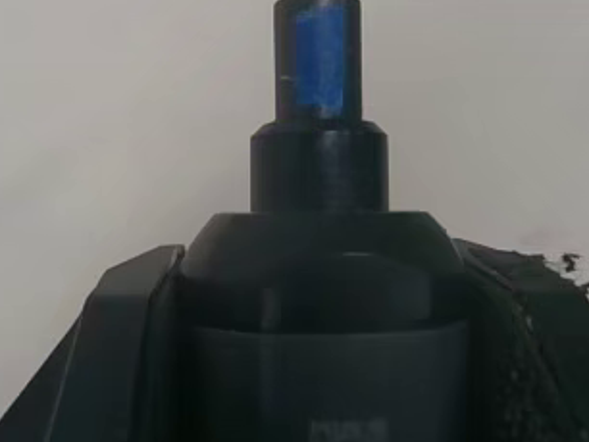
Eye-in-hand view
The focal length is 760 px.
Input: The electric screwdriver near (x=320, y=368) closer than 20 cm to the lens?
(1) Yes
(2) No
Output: 1
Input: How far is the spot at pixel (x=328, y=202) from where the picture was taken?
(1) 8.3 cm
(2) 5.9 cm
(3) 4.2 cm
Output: 1
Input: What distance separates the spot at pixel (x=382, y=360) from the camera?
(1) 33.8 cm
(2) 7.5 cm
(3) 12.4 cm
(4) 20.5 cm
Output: 2
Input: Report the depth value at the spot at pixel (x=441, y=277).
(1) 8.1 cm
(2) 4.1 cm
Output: 1
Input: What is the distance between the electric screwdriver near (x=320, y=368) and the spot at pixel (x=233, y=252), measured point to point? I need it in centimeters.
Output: 1.6 cm
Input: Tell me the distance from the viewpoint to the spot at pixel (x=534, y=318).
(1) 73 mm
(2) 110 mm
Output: 1
